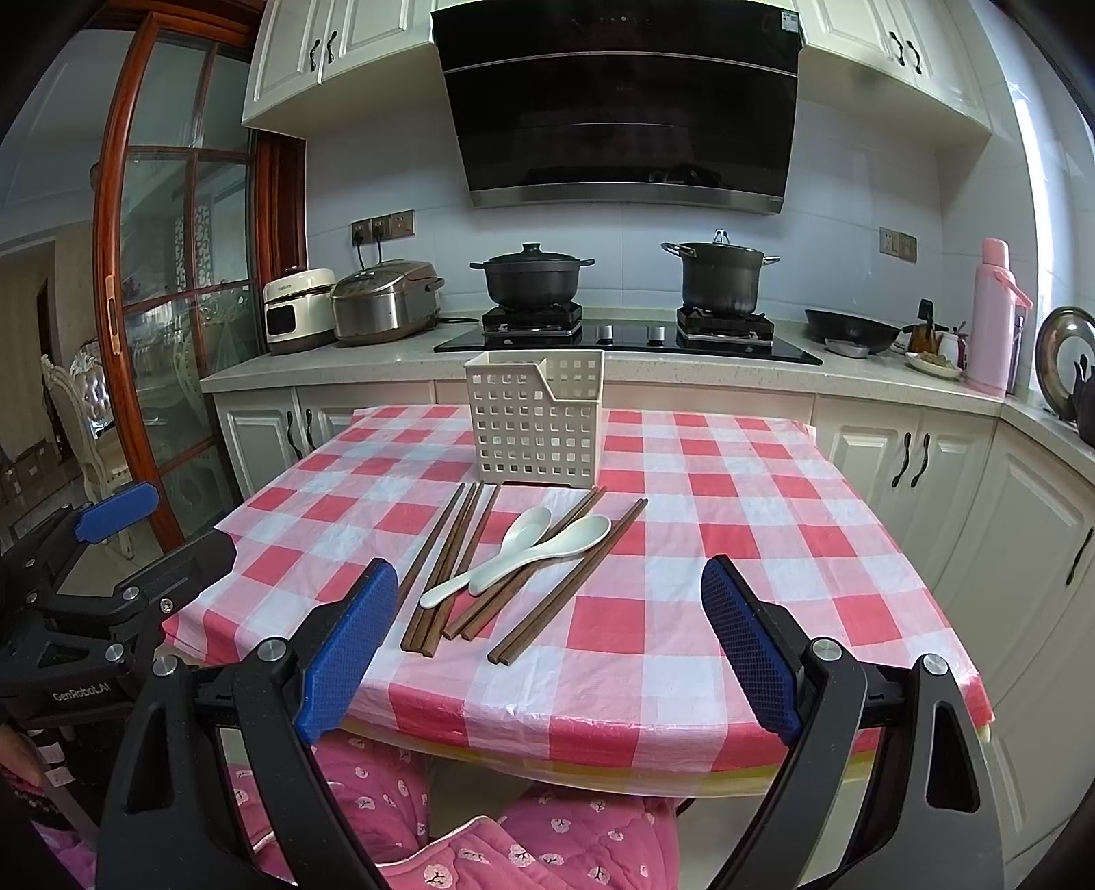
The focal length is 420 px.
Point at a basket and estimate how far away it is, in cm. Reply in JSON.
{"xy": [534, 403], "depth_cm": 45.9}
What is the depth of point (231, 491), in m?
1.263
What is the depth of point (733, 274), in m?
0.821
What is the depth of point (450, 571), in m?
0.359
